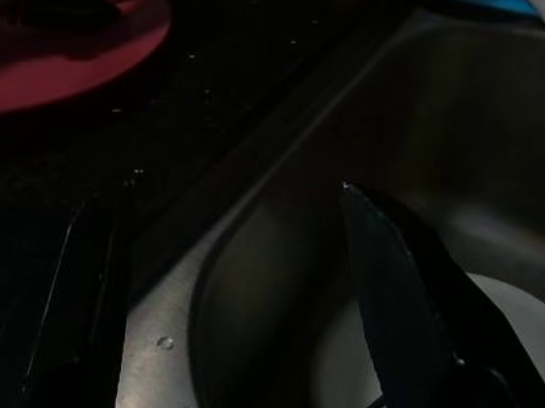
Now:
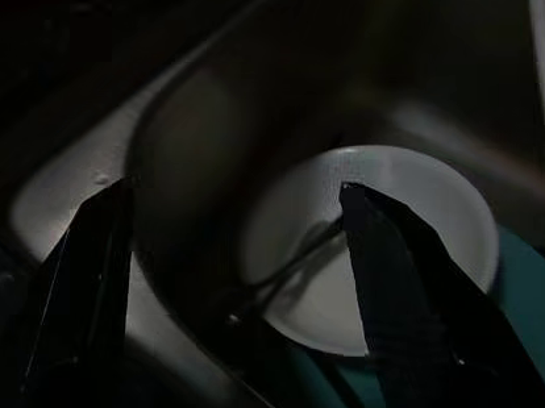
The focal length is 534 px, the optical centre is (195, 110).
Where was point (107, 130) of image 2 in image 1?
[169, 288]
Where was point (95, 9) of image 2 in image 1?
[151, 170]
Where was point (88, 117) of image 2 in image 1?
[151, 277]
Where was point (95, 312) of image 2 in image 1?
on the gripper
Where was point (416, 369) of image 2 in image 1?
on the gripper
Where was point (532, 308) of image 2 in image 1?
out of view
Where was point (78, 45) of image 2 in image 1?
[137, 210]
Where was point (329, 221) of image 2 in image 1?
hidden
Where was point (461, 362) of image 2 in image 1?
on the gripper
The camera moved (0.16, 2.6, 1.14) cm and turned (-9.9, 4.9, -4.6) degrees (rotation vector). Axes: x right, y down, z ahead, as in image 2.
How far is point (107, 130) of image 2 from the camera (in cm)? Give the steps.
Same point in image 1: (169, 288)
Lens distortion: small
Without the rotation = (169, 288) rotated by (9.9, -4.9, 4.6) degrees = (115, 187)
Disparity in y = 187 − 130 = 57 px
Pixels from centre = 187 − 110 = 77 px
Depth = (focal length × move down − pixels from centre × move ahead) ÷ disparity = (534 × 2.6 − 77 × 1.14) ÷ 57 = (1388.4 − 87.78) ÷ 57 = 1300.62 ÷ 57 = 22.8 cm
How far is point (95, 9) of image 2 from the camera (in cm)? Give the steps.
Same point in image 1: (151, 170)
Lens distortion: small
Without the rotation = (151, 170) rotated by (9.9, -4.9, 4.6) degrees = (104, 72)
Disparity in y = 72 − 9 = 63 px
Pixels from centre = 72 − 110 = -38 px
Depth = (focal length × move down − pixels from centre × move ahead) ÷ disparity = (534 × 2.6 − (-38) × 1.14) ÷ 63 = (1388.4 − (-43.32)) ÷ 63 = 1431.72 ÷ 63 = 22.7 cm
